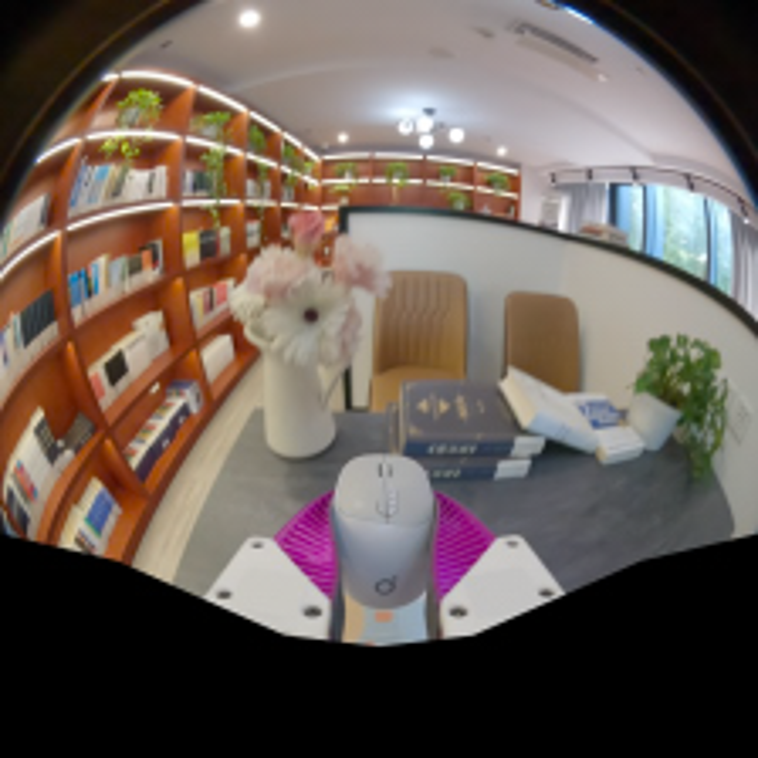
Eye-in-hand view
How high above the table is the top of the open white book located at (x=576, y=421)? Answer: 108 mm
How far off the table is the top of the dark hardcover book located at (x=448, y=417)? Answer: 69 mm
